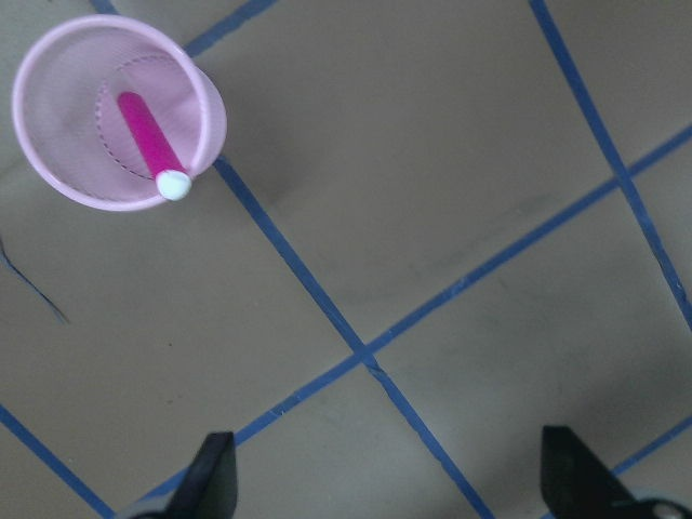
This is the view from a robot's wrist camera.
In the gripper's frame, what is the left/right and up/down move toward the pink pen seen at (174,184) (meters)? left by 0.092 m, up by 0.084 m
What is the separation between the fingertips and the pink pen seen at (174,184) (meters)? 0.149 m
